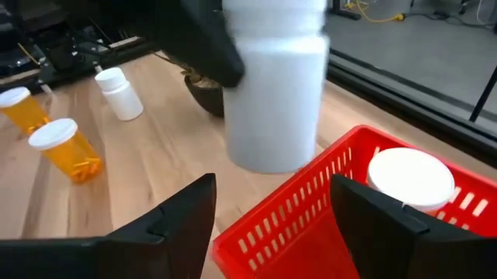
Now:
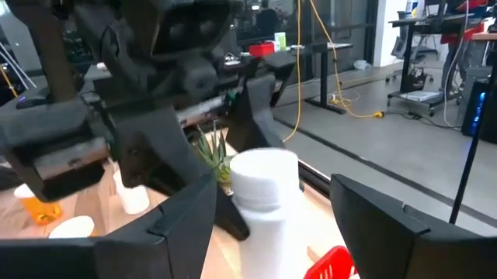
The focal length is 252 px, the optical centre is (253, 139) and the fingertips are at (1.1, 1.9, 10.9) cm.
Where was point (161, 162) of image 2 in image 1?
out of view
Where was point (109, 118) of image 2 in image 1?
out of view
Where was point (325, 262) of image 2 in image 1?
[343, 144]
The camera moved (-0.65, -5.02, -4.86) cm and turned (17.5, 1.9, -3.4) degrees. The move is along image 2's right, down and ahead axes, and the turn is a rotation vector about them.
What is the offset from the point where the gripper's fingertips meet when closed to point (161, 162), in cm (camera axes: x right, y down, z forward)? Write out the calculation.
Same point in image 1: out of view, so can't triangulate
Depth ~ 12.6 cm
Right of the camera = (x - centre x) * depth / focal length = (161 - 253) * 12.6 / 252 = -4.6 cm
Down from the camera = (y - centre y) * depth / focal length = (162 - 139) * 12.6 / 252 = 1.2 cm
From the fingertips = (right, down, depth) - fingertips = (-4.6, 1.2, 12.6) - (1.1, 1.9, 10.9) = (-5.7, -0.7, 1.7) cm
Would closing now pinch that exact spot? no
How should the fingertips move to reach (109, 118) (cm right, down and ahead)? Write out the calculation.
Same point in image 1: out of view, so can't triangulate
Depth ~ 11.9 cm
Right of the camera = (x - centre x) * depth / focal length = (109 - 253) * 11.9 / 252 = -6.8 cm
Down from the camera = (y - centre y) * depth / focal length = (118 - 139) * 11.9 / 252 = -1.0 cm
From the fingertips = (right, down, depth) - fingertips = (-6.8, -1.0, 11.9) - (1.1, 1.9, 10.9) = (-7.9, -2.9, 1.0) cm
Would closing now pinch that exact spot? no
